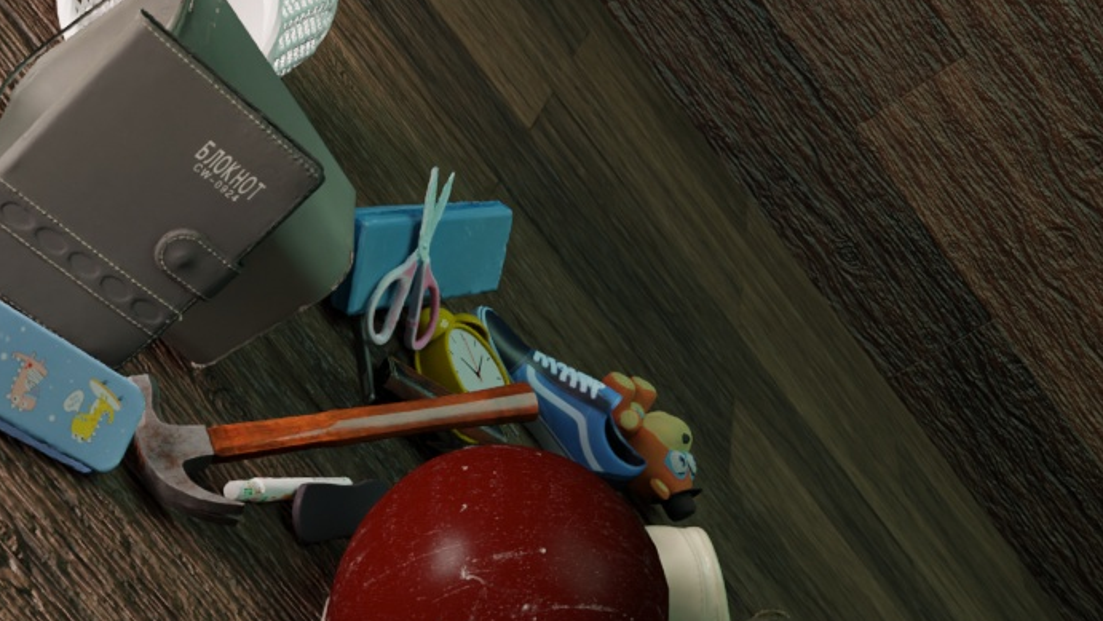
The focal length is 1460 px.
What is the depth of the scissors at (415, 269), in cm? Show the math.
Edges: (436, 166), (411, 350)
Actual size parallel to the image plane ≈ 16.5 cm
Size in the image = √((436 - 411)² + (350 - 166)²) = 186 px
Depth = focal length × actual size / size in the image = 1460 × 16.5 / 186 = 129.5 cm
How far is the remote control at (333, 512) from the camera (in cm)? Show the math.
Edges: (291, 496), (386, 492)
Actual size parallel to the image plane ≈ 7.2 cm
Size in the image = √((386 - 291)² + (496 - 492)²) = 95 px
Depth = focal length × actual size / size in the image = 1460 × 7.2 / 95 = 110.7 cm
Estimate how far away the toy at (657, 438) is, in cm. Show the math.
Edges: (640, 378), (674, 521)
Actual size parallel to the image plane ≈ 16.4 cm
Size in the image = √((674 - 640)² + (521 - 378)²) = 147 px
Depth = focal length × actual size / size in the image = 1460 × 16.4 / 147 = 162.9 cm
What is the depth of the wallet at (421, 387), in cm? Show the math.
Edges: (386, 358), (497, 442)
Actual size parallel to the image plane ≈ 12.3 cm
Size in the image = √((497 - 386)² + (442 - 358)²) = 139 px
Depth = focal length × actual size / size in the image = 1460 × 12.3 / 139 = 129.2 cm
